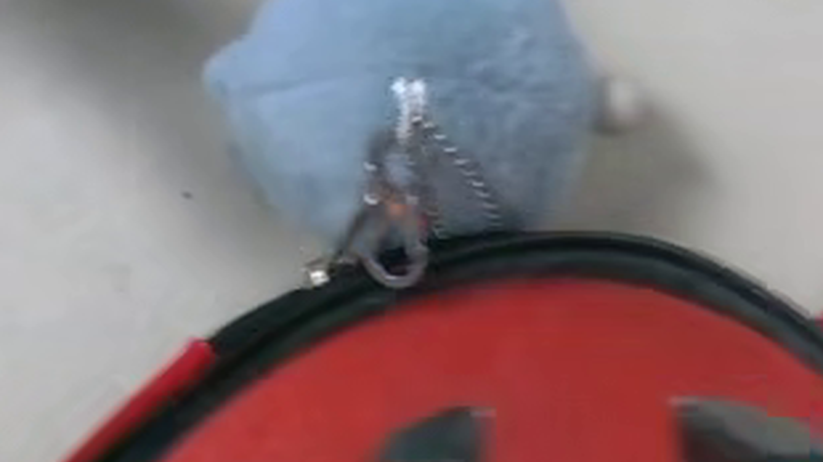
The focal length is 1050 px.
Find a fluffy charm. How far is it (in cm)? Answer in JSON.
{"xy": [407, 91], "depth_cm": 21.1}
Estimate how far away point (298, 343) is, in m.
0.223
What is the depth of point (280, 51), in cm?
22.1
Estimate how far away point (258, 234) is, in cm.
27.0
